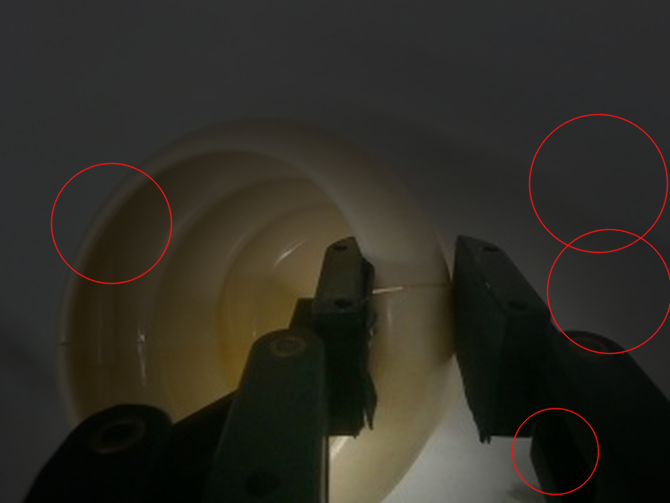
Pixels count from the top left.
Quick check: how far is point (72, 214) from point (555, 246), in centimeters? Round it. 25
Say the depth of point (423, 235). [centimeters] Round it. 8
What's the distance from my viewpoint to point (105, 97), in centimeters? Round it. 27
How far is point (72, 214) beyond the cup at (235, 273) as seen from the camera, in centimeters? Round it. 9
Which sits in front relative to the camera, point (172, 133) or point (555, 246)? point (555, 246)
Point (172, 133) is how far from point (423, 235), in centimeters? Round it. 20
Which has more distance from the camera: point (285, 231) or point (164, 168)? point (285, 231)
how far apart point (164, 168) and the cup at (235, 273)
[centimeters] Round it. 7
